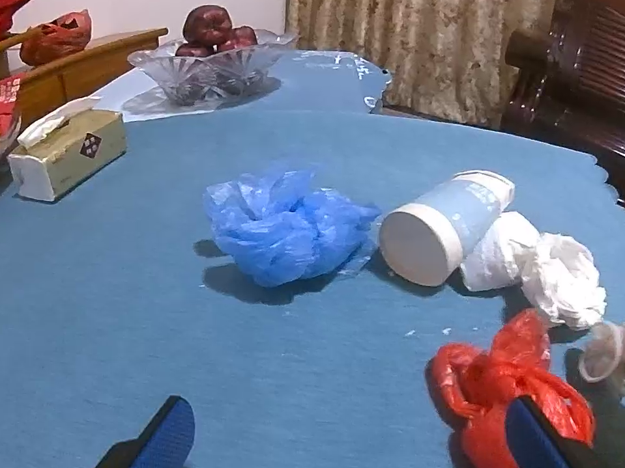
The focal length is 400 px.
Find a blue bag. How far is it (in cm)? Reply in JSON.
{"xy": [280, 229], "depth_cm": 21.4}
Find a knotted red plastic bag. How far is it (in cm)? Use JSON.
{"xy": [479, 385], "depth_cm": 17.9}
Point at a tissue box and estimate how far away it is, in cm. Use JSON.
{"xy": [48, 167], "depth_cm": 28.7}
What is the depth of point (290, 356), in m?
0.205
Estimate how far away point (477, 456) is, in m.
0.156
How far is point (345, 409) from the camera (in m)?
0.184
